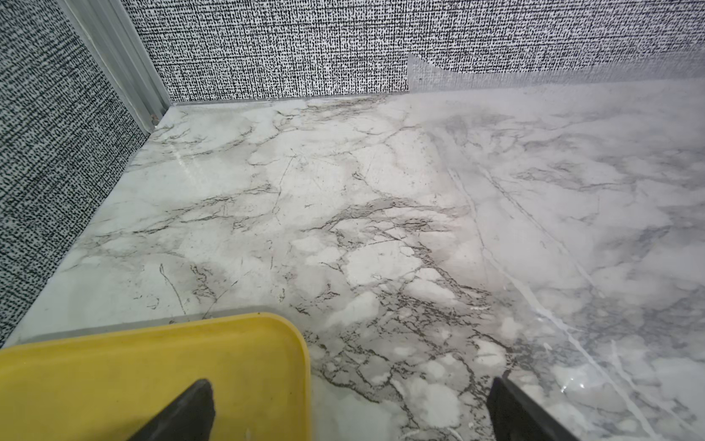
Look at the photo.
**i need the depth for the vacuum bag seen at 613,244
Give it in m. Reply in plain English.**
Roughly 0.214 m.

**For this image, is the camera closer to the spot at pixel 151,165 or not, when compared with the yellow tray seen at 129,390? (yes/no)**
no

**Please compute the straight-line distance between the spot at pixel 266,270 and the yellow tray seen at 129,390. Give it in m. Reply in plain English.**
Estimated: 0.102 m.

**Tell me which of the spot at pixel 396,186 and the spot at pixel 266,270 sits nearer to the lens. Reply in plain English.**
I'd say the spot at pixel 266,270.

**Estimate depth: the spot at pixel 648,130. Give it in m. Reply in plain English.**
I'd estimate 0.294 m.

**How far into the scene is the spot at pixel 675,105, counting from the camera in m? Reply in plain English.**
Roughly 0.321 m.

